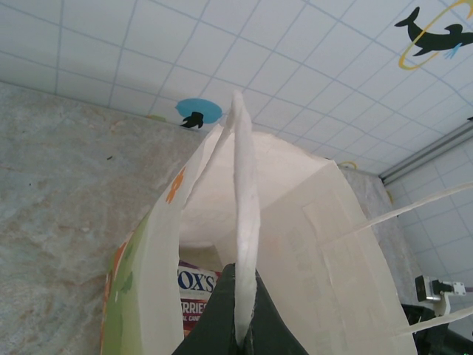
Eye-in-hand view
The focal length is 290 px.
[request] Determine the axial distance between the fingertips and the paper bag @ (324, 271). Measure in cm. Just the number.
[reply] 12
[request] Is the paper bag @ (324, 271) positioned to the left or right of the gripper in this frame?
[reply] right
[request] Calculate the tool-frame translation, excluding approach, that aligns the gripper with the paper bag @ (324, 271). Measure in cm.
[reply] right by 8 and down by 11
